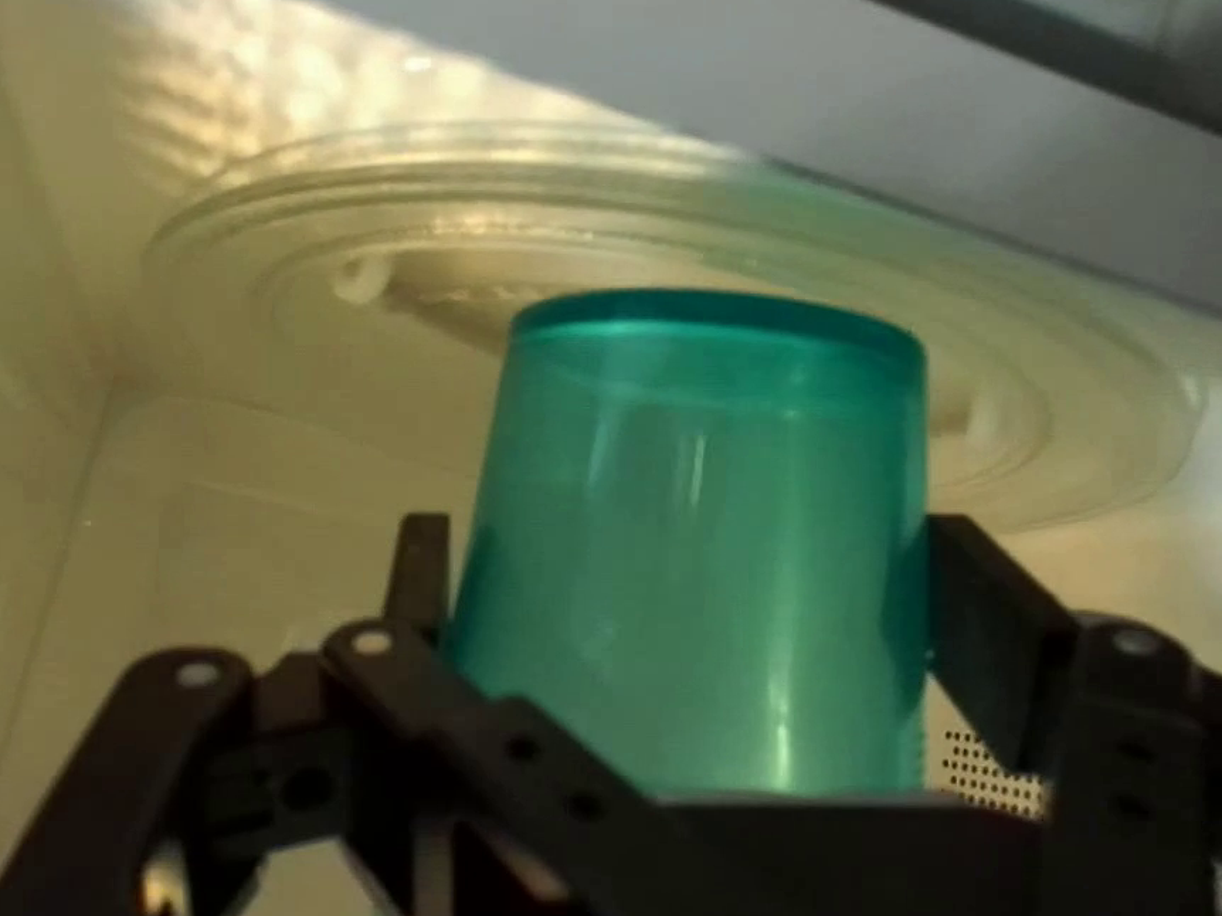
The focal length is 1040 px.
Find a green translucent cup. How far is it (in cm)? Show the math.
Location: (693, 590)
Edges: (472, 534), (922, 557)
Apparent size = √((922 − 472)² + (557 − 534)²) = 451 px
Actual size ≈ 6.7 cm
Distance = focal length × actual size / apparent size = 1040 × 6.7 / 451 = 15.5 cm
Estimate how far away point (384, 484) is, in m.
0.394
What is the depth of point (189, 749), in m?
0.099
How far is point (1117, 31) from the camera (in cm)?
17.9
